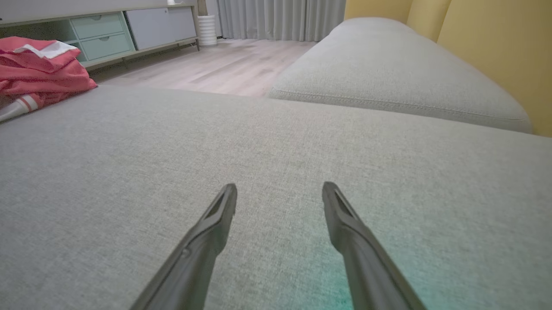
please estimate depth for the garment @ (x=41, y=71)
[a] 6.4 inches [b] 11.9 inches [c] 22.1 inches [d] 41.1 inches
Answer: [b] 11.9 inches
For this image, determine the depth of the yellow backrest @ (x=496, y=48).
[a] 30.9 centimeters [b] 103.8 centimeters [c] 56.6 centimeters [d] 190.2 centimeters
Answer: [c] 56.6 centimeters
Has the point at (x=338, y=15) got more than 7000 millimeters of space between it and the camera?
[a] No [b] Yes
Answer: [a] No
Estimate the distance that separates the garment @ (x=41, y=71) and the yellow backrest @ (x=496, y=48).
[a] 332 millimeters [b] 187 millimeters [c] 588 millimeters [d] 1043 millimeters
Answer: [d] 1043 millimeters
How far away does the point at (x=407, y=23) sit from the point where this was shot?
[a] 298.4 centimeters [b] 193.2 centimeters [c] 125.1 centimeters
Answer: [b] 193.2 centimeters
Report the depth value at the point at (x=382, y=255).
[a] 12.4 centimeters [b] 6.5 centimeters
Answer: [b] 6.5 centimeters
